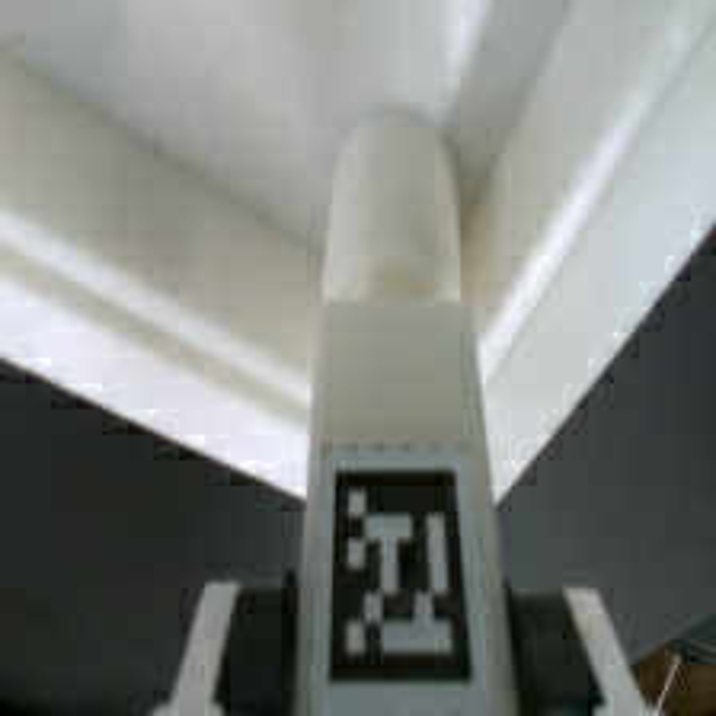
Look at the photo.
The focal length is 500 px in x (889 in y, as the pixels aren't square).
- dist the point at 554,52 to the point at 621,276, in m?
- Around 0.029 metres.
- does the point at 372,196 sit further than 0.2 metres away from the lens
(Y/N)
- N
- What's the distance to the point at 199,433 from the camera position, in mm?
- About 130 millimetres from the camera.
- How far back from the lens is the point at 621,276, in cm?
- About 10.1 centimetres from the camera.
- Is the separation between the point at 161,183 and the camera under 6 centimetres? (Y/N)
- N
